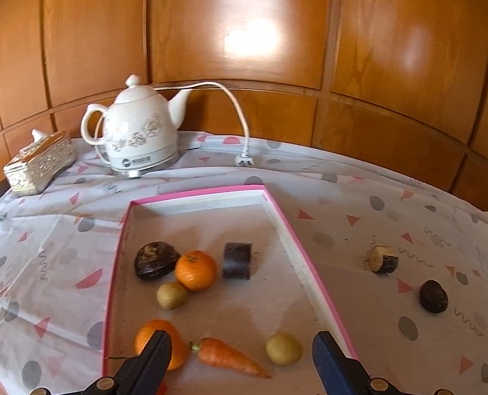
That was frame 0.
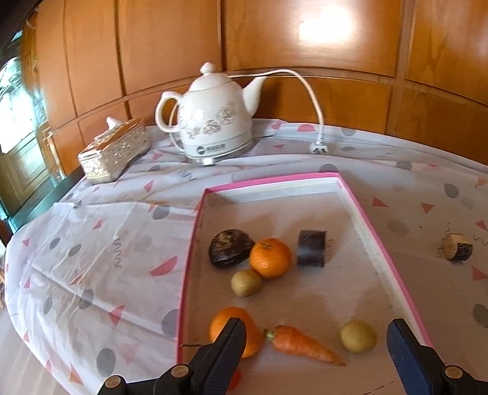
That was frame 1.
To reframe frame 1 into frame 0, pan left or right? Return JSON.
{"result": "right"}
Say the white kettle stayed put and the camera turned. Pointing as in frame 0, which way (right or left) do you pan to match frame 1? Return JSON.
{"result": "left"}
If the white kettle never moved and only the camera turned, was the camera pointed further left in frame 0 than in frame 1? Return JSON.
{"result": "no"}
